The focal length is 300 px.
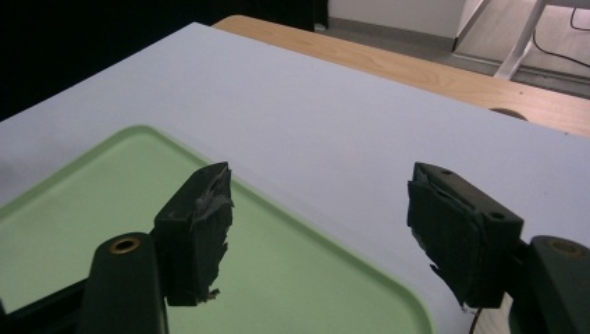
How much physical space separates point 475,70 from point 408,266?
148.7 cm

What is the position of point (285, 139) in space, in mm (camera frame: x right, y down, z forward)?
(-9, -30, 335)

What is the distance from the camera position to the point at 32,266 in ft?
0.868

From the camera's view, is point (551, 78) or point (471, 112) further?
point (551, 78)

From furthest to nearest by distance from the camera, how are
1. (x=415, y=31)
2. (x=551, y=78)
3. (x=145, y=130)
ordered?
1. (x=415, y=31)
2. (x=551, y=78)
3. (x=145, y=130)

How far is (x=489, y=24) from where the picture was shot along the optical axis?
5.393ft

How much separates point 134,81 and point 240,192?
0.981 ft

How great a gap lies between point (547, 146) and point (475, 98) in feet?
0.370

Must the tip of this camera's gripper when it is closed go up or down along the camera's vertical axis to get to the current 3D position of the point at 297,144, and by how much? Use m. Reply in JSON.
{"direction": "up", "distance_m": 0.031}

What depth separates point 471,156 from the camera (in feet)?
0.950

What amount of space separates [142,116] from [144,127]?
4.3cm

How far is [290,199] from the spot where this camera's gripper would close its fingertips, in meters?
0.171

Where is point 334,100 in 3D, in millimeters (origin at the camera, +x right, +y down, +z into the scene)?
(49, -81, 371)

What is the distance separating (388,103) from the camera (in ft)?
1.165

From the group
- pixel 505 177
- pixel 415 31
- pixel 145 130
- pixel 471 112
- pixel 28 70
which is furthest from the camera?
pixel 415 31

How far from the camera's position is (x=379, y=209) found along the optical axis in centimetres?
26.4

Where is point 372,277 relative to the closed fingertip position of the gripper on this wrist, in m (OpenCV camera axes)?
(0.048, 0.074, 0.107)

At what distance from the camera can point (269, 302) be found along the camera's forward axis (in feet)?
0.726

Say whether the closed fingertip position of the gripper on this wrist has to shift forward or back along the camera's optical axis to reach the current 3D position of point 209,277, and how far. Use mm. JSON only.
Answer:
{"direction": "back", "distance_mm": 35}

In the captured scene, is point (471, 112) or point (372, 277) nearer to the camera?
point (372, 277)

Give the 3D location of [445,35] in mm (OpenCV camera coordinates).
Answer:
(754, -653, 1496)

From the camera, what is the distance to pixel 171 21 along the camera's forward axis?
116.3cm

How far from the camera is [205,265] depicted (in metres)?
0.075

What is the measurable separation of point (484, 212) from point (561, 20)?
217.3 centimetres

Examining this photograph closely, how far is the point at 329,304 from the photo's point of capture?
21.5 centimetres

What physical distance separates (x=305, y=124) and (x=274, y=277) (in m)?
0.179
